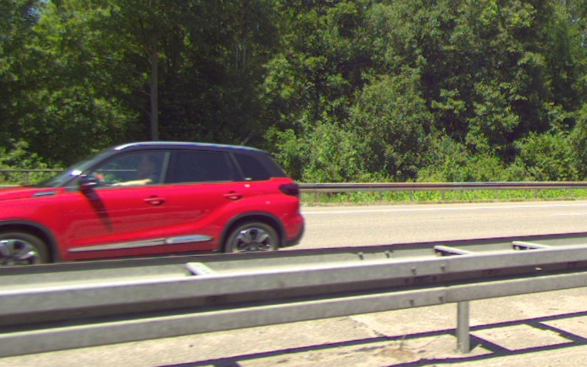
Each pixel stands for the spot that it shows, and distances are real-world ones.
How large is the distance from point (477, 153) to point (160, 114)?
22.8 meters

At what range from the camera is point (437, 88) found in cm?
4710

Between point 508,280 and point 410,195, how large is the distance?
463cm

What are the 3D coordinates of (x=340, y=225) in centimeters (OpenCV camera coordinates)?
(63, 53, 867)

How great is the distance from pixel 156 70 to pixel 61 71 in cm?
664

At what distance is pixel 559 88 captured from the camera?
58599 mm

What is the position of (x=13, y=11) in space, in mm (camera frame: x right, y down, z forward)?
(-15671, -9588, 40937)

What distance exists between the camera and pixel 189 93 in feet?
164

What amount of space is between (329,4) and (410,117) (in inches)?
509

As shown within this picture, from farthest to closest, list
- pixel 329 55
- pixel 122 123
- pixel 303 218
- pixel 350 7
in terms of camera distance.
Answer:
1. pixel 329 55
2. pixel 350 7
3. pixel 122 123
4. pixel 303 218

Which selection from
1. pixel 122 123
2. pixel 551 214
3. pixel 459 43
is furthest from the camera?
pixel 459 43

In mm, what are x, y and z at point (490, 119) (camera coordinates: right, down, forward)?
(14013, -4308, 44772)

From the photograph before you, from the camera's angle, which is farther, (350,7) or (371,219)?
(350,7)

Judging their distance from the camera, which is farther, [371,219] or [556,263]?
[371,219]

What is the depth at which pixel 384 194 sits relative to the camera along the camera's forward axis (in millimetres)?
8879

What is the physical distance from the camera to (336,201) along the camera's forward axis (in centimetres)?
862

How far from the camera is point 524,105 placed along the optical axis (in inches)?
1807

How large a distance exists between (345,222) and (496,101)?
41.7m

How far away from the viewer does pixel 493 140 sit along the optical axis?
44725 mm

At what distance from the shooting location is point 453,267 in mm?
4275

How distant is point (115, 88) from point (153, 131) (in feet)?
11.7

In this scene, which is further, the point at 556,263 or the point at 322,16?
the point at 322,16

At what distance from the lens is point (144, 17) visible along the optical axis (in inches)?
1690
